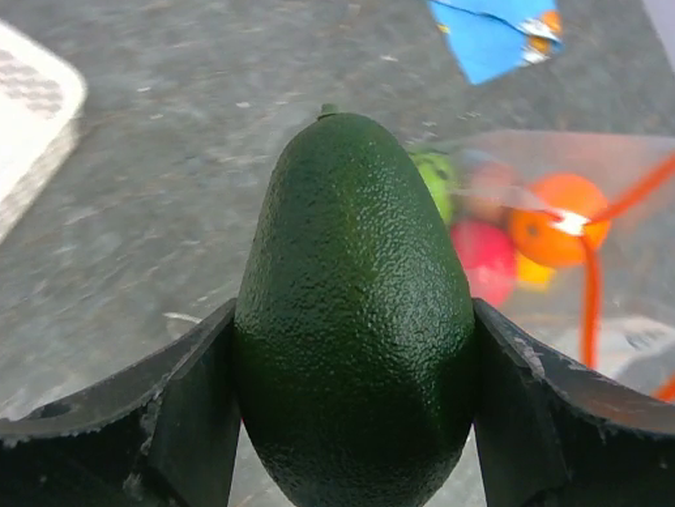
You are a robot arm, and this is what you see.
**Question:** depth from camera for the spot at pixel column 465, row 69
Round it. Write numbers in words.
**Answer:** Fifty-four centimetres

**Question:** How far back from the lens is the spot at pixel column 172, row 278? Round it. Write numbers in words.
**Answer:** Thirty-nine centimetres

**Question:** Taking depth into account, what's the distance between the spot at pixel column 435, row 447 and the spot at pixel column 172, row 278? Round it. Write numbers in words.
**Answer:** Thirty-two centimetres

**Question:** Tell me how far into the scene the spot at pixel column 419, row 148 sits, measured from the camera. Round it. Write numbers in words.
**Answer:** Fifty centimetres

**Question:** Could you estimate how far the spot at pixel column 435, row 447 is from the camera? Round it. Write numbers in words.
**Answer:** Eleven centimetres

**Question:** What is the distance between the camera and the spot at pixel column 624, row 106? Round it. Write numbers in words.
**Answer:** Sixty-four centimetres

**Question:** Tell me how far into the scene the spot at pixel column 22, row 294 sits, measured from the camera. Round it. Write numbers in words.
**Answer:** Thirty-six centimetres

**Question:** How far into the scene is the spot at pixel column 238, row 207, counting from the camera? Round it. Write numbers in words.
**Answer:** Forty-two centimetres

